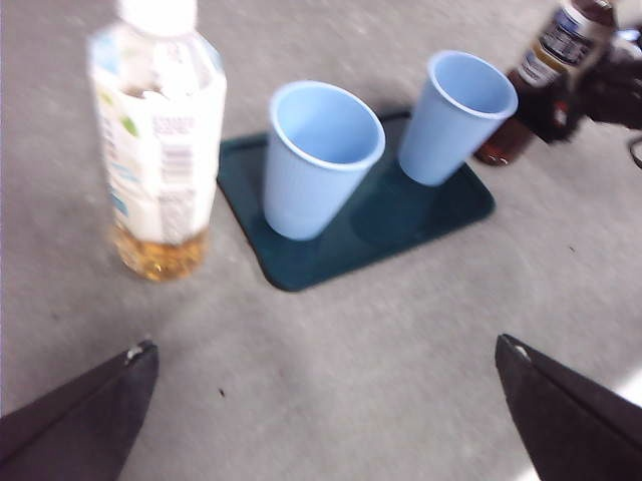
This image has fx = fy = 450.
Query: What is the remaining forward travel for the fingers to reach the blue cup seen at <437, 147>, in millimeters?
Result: 328 mm.
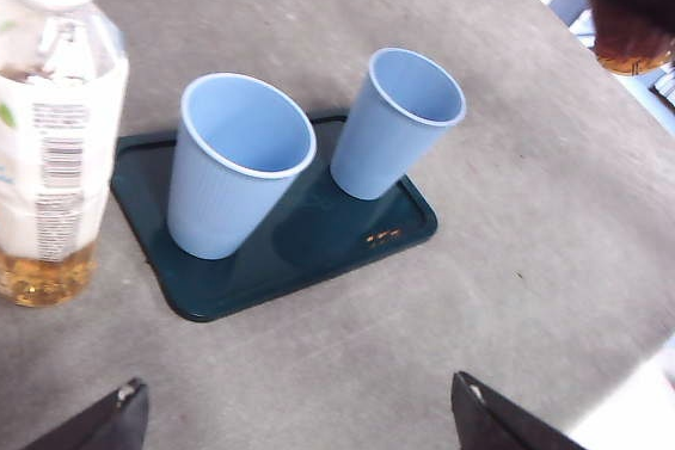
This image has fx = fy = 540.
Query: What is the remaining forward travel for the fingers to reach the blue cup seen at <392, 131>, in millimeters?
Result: 317 mm.
